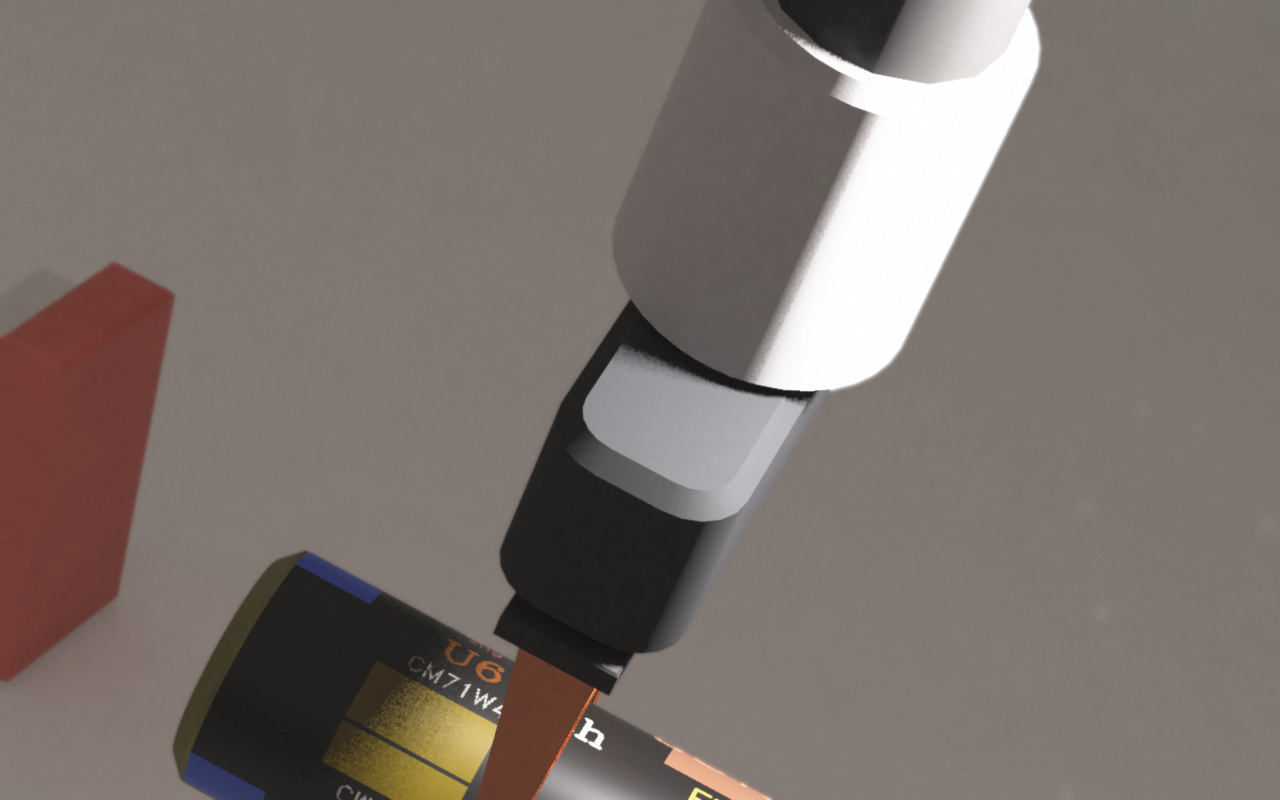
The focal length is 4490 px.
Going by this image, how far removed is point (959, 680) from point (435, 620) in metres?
1.638

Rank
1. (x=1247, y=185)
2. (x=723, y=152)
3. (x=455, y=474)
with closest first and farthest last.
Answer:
1. (x=723, y=152)
2. (x=455, y=474)
3. (x=1247, y=185)

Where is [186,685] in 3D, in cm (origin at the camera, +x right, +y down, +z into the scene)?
(-24.0, 15.1, 237.4)

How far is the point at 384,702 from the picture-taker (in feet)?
2.896

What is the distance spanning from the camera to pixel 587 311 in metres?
2.748

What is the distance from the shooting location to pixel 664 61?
9.889ft

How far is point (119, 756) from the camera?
7.599ft

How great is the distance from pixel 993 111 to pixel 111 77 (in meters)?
2.147

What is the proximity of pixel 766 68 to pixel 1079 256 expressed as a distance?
220.5 centimetres

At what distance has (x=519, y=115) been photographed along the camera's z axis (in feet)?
9.571

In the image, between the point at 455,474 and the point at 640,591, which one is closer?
the point at 640,591

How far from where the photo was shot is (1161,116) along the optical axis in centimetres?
310.0

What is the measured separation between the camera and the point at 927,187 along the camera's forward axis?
74.8cm

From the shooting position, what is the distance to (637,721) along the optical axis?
2.432 m

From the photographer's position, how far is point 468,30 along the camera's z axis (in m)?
2.991

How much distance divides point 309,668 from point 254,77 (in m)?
2.026

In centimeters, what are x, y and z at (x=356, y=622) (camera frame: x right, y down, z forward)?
(-5.6, 4.4, 89.1)

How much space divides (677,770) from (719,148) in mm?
181

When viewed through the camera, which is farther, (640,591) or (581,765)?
(581,765)

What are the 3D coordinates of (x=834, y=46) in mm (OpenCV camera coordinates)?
(32, -58, 734)

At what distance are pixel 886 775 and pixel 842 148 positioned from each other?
5.652ft

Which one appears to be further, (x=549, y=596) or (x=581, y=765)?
(x=581, y=765)

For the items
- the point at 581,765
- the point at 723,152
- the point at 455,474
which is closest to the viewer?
the point at 723,152
